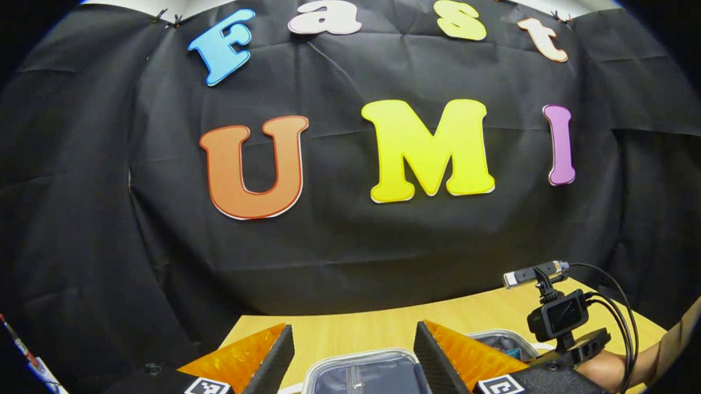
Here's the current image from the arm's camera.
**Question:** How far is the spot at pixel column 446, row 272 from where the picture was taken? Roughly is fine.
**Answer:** 62 centimeters.

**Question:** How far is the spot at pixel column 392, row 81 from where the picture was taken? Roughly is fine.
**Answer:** 59 centimeters.

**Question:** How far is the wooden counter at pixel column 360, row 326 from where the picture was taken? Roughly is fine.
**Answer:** 55 centimeters.

